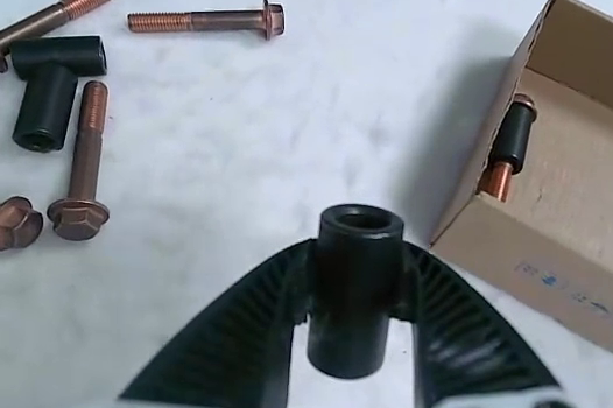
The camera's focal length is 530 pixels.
Ignore everything else; how wide is the sleeve at (x=353, y=302)?
Answer:
2 centimeters
What's the end-to-end length of the sleeve at (x=353, y=302)?
Answer:
4 centimeters
Please report the distance between the lens and the sleeve at (x=353, y=302).
Answer:
12 centimeters
Estimate, in the real 3D scene, the distance from the cardboard box at (x=606, y=297) to the sleeve at (x=353, y=302).
Answer:
11 centimeters
